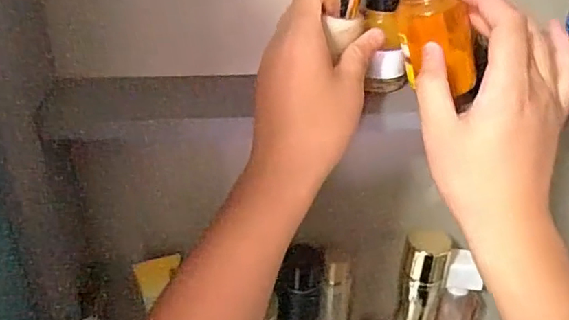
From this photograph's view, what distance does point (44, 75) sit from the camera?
417 mm

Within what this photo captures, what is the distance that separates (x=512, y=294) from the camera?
335 millimetres

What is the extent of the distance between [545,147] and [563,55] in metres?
0.075

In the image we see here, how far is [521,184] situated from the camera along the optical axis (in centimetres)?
33.7

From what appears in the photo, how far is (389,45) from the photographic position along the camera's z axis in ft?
1.366

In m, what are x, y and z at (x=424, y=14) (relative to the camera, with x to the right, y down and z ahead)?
(0.098, -0.102, 0.379)

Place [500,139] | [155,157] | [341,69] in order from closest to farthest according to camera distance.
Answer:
[500,139] → [341,69] → [155,157]

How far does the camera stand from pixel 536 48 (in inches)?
14.41

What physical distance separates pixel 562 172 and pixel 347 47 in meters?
0.319

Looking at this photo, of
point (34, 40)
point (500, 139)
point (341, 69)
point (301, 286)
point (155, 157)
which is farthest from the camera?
point (301, 286)

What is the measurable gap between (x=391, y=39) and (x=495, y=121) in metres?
0.116

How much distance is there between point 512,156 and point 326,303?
0.303 m

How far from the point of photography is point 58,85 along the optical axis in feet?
1.399

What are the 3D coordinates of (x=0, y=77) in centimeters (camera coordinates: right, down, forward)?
(-20.5, -6.0, 39.0)

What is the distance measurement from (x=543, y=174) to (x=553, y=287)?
0.069 meters

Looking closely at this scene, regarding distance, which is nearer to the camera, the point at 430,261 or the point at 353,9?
the point at 353,9

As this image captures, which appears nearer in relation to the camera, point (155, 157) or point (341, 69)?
point (341, 69)

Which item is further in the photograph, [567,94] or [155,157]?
[155,157]

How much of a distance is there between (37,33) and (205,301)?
25.3 centimetres

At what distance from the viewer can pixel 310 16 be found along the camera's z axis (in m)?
0.365

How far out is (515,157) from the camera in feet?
1.098

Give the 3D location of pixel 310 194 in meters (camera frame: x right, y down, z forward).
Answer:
(0.016, 0.021, 0.332)

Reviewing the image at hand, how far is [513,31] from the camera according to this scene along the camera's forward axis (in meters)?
0.334
